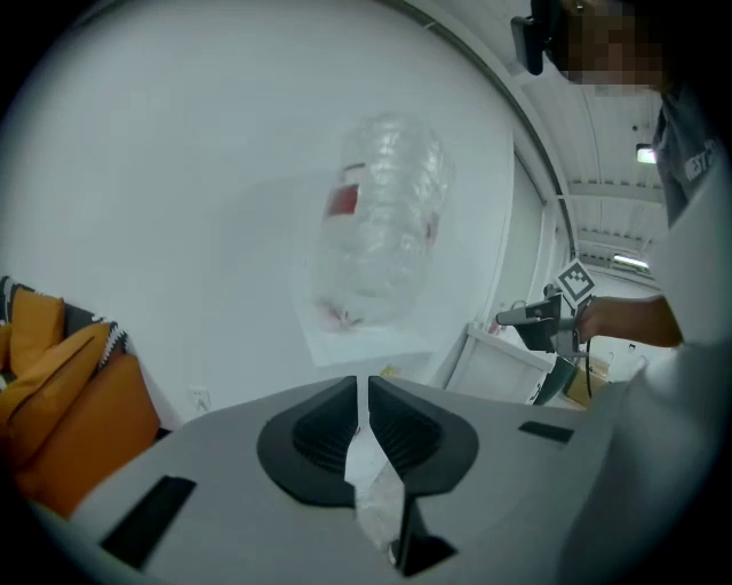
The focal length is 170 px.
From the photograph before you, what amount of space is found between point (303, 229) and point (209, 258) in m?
0.291

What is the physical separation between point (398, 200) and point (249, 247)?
1.378ft

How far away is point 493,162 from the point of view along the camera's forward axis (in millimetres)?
756

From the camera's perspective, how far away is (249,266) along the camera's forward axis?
44.6 cm

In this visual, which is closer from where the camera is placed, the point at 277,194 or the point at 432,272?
the point at 277,194

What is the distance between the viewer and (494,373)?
29.83 inches

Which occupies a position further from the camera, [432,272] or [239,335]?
[432,272]

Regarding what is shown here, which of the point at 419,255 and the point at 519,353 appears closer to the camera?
the point at 419,255

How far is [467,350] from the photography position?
911 mm

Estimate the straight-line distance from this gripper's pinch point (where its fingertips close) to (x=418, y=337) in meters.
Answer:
0.722

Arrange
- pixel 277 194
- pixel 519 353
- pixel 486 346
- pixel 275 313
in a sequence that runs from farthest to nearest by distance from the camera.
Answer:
1. pixel 486 346
2. pixel 519 353
3. pixel 275 313
4. pixel 277 194

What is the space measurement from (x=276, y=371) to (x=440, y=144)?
0.825 m

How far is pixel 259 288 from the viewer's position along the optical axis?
0.470 m

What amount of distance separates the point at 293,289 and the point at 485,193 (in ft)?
3.520

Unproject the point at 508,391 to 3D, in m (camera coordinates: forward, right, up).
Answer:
(0.675, 0.754, -0.521)

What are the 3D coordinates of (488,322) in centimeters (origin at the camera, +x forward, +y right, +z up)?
(91.0, 75.7, -18.7)

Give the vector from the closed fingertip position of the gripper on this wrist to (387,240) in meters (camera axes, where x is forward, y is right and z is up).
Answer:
(0.180, 0.031, 0.143)

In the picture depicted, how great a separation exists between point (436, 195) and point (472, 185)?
68.1cm

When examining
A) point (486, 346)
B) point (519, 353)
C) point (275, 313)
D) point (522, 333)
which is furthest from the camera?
point (486, 346)

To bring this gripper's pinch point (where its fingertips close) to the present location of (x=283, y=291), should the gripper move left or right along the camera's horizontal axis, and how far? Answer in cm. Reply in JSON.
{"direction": "left", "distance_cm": 25.8}

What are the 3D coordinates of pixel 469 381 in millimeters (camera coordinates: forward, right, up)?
(875, 629, -534)

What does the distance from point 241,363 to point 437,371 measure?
970mm

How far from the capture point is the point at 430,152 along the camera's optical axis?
0.932ft

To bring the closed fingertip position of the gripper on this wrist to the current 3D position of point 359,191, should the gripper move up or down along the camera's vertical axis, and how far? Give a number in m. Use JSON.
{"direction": "up", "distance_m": 0.228}

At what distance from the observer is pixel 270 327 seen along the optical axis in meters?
0.506

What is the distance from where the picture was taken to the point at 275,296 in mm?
495

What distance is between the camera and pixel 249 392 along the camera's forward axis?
0.513 metres
